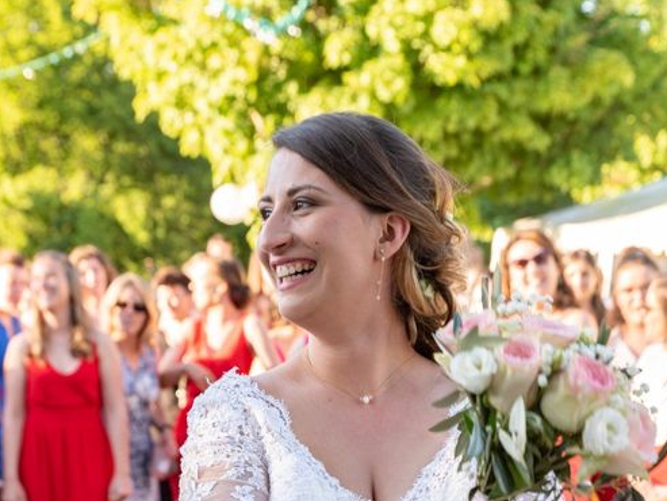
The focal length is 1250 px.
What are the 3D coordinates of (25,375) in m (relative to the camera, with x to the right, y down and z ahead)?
(-1.64, 0.66, 6.65)

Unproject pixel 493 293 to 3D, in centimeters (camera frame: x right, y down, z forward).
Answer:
(28, 8, 222)

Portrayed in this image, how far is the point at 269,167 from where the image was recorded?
2590mm

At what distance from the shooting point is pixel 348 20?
61.6 feet

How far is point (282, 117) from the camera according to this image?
19757mm

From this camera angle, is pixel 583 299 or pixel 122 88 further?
pixel 122 88

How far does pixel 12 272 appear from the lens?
8309 mm

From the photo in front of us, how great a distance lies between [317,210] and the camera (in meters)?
2.47

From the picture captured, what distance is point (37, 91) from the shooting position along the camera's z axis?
145ft

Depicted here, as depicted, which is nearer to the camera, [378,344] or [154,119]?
[378,344]

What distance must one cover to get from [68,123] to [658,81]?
89.5 feet

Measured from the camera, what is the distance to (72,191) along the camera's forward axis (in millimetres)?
42628

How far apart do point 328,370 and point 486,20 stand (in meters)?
16.0

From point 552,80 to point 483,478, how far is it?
17543mm

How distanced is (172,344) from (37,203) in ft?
110

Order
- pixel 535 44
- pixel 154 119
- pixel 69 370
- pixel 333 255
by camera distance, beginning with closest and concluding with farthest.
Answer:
pixel 333 255
pixel 69 370
pixel 535 44
pixel 154 119

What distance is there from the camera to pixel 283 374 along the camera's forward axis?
2603mm

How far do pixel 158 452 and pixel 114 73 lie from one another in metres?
37.4

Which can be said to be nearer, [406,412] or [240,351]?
[406,412]

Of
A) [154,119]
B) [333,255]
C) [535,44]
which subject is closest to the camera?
[333,255]

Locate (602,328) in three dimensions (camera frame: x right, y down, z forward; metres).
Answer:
(0.48, 0.14, 2.22)

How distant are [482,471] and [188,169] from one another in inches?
1629

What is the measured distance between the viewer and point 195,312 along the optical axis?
363 inches
